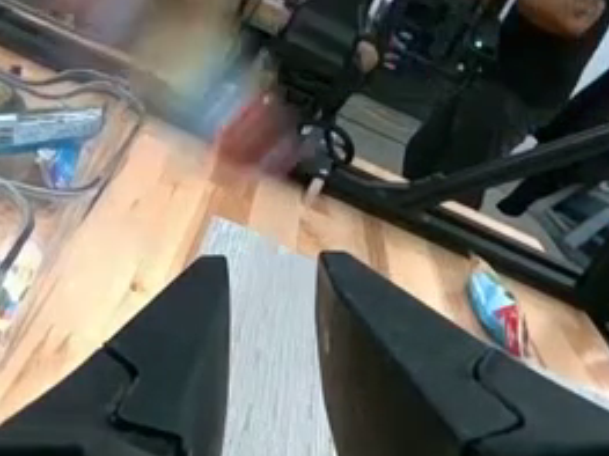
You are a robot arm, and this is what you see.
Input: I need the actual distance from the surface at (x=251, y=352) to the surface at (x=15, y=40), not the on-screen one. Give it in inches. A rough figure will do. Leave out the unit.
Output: 18
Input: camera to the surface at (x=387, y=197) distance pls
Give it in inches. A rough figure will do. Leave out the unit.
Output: 31
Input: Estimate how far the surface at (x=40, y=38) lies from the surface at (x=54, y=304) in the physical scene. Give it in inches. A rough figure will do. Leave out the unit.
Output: 17
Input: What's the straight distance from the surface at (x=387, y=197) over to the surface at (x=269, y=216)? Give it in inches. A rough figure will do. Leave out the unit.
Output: 7
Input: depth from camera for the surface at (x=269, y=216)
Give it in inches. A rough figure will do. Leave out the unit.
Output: 26
